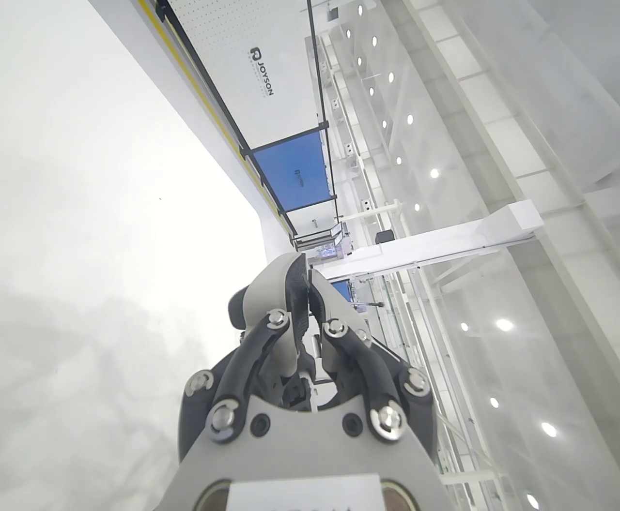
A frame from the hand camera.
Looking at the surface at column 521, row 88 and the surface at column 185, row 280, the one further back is the surface at column 521, row 88.
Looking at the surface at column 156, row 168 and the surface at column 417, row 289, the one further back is the surface at column 417, row 289.
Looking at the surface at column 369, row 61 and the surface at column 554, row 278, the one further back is the surface at column 369, row 61.
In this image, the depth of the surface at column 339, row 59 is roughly 6.1 meters.
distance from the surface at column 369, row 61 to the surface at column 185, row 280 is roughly 7.5 meters
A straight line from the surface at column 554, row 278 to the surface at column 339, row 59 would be 7.3 meters long.
